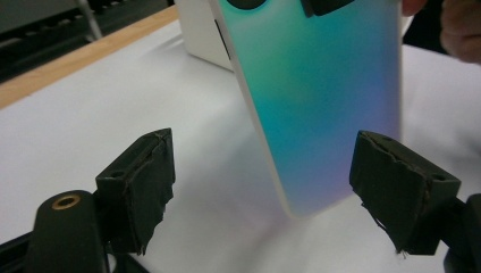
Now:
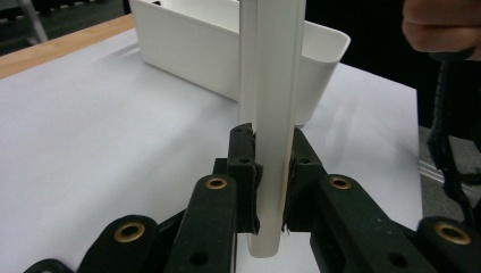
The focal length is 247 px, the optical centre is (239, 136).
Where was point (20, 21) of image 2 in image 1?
[80, 20]
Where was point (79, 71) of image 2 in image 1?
[129, 65]
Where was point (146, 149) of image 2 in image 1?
[192, 141]
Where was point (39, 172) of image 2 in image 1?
[98, 162]
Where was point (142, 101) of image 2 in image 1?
[187, 93]
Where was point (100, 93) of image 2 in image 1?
[148, 86]
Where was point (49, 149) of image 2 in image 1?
[106, 141]
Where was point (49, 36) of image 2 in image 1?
[103, 33]
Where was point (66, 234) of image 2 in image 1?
hidden
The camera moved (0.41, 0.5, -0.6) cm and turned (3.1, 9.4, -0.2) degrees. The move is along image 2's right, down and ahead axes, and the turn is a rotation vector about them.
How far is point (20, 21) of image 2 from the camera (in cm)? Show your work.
Same point in image 1: (80, 20)
Lens distortion: small
With the camera's turn undone = (80, 20) rotated by (-3.1, -9.4, 0.2) degrees = (21, 21)
Shift in x = 21 - 20 = 1 px, too small to triangulate
Depth ≈ 169.4 cm
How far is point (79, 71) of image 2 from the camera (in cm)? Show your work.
Same point in image 1: (129, 65)
Lens distortion: small
With the camera's turn undone = (129, 65) rotated by (-3.1, -9.4, 0.2) degrees = (79, 73)
Shift in y = 73 - 71 = 2 px, too small to triangulate
Depth ≈ 33.8 cm
